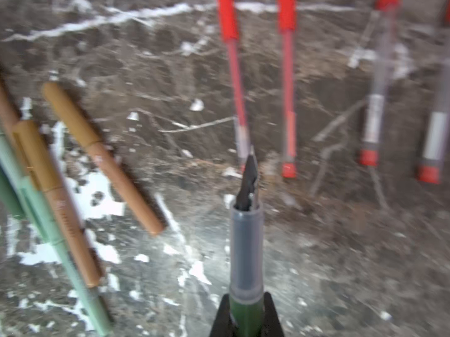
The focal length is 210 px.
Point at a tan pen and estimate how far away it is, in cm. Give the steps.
Location: (68, 113)
Edges: (46, 83), (158, 233)
Size in pixels = sqrt((158 - 46)^2 + (233 - 83)^2) = 187 px
Actual size: about 13.8 cm
Distance from the camera = focal length * actual size / size in pixels = 210 * 13.8 / 187 = 15.5 cm
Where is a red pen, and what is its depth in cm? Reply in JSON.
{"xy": [430, 168], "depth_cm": 12.0}
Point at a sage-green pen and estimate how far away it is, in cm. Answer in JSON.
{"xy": [33, 201], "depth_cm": 16.9}
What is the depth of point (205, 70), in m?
0.15
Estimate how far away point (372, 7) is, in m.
0.12
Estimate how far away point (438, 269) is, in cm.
12.7
